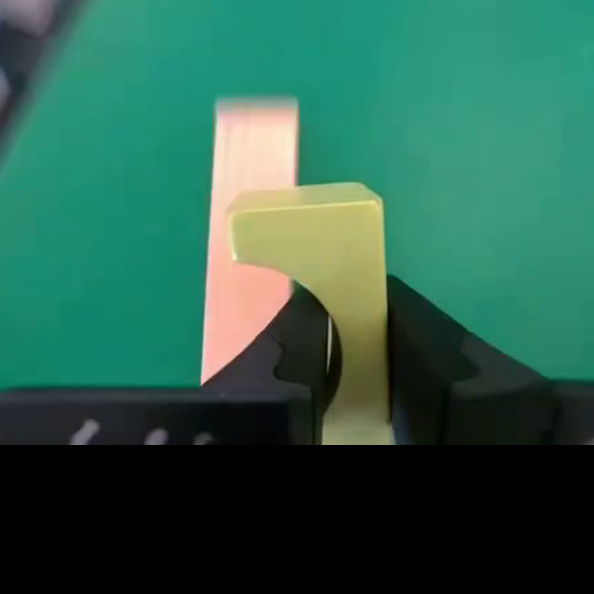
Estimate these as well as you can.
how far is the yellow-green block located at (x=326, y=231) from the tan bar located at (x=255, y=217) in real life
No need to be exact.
12 millimeters

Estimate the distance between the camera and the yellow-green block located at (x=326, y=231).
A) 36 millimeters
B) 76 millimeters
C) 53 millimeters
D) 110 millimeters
B

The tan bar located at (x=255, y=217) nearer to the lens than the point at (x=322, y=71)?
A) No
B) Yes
B

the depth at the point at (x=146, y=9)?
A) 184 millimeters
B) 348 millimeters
A

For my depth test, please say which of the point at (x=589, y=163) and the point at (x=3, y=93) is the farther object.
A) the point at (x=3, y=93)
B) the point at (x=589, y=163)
A

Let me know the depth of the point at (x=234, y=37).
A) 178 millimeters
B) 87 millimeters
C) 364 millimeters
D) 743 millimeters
A

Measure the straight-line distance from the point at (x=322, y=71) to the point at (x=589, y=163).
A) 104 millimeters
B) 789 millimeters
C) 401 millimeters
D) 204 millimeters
A

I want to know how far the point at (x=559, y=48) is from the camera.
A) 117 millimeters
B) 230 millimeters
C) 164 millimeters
C

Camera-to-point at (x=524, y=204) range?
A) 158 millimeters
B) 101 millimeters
A

